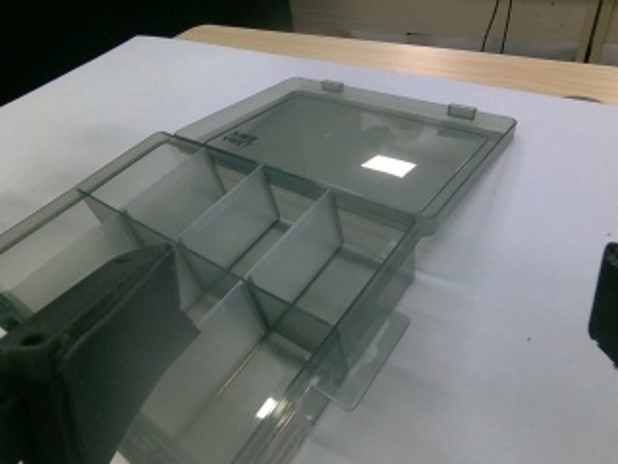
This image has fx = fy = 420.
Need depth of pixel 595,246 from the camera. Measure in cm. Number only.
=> 20.0
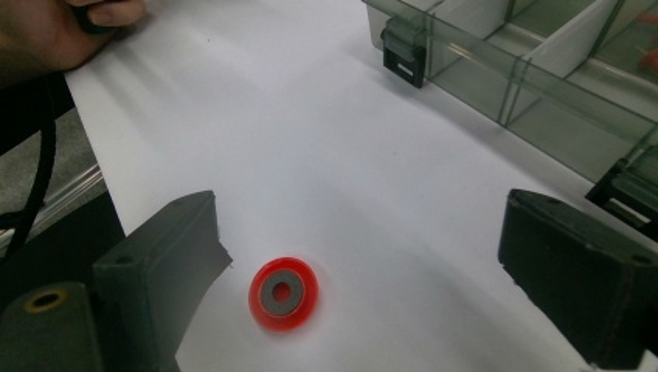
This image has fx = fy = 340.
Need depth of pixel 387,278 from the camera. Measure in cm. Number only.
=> 13.7
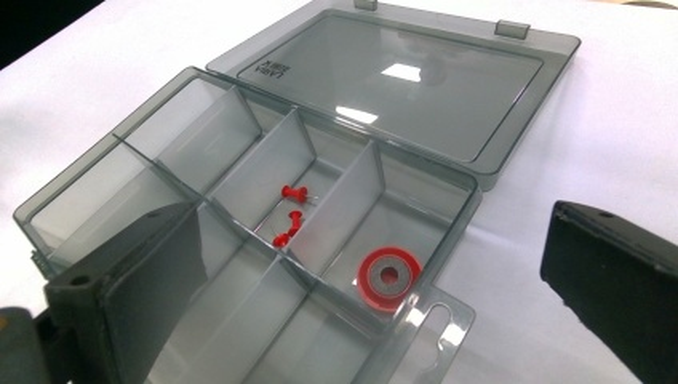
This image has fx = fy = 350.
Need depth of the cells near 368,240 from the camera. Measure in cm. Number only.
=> 17.3
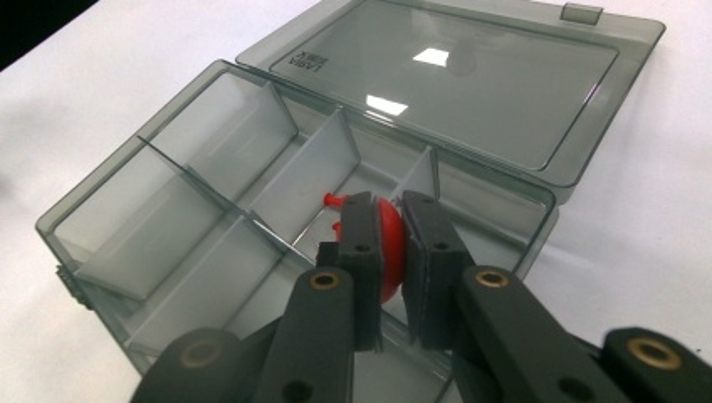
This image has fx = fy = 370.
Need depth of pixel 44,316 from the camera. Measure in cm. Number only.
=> 19.9
